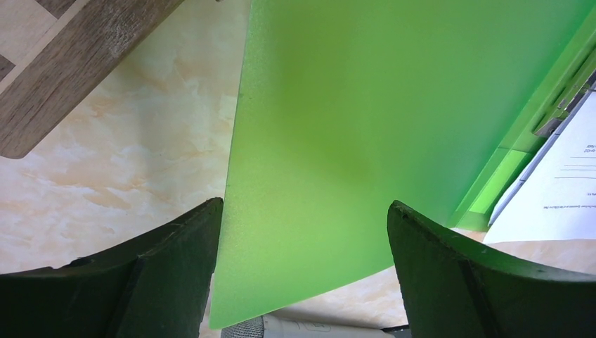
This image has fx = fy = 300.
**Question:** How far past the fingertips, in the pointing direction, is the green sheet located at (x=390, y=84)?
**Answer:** 5.6 cm

